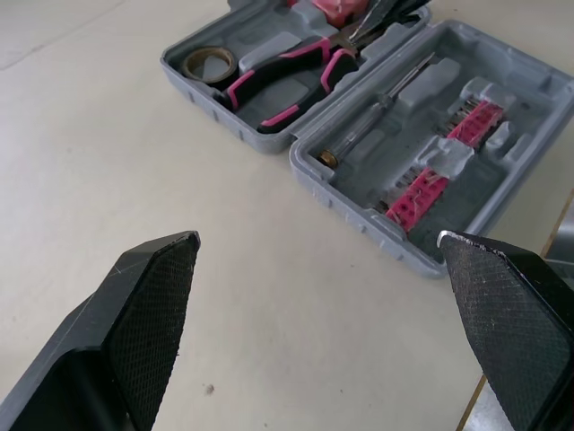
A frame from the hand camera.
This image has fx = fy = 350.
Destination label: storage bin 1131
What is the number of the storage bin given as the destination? The destination is storage bin 1131.
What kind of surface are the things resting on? They are on a pale, cream-coloured flat surface with a few small marks.
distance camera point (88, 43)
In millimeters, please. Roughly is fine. It's 298 mm away.
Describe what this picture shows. An open grey tool case holding pliers with black and pink handles, a roll of tape, a screwdriver and pink holders of bits sits on a pale surface, with two dark gripper fingers in the foreground.
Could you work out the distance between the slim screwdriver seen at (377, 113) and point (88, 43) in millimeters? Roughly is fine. Somewhere around 250 mm.
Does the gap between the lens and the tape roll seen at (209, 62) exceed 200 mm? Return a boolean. True
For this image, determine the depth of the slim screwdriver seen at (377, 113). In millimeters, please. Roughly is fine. The depth is 247 mm.
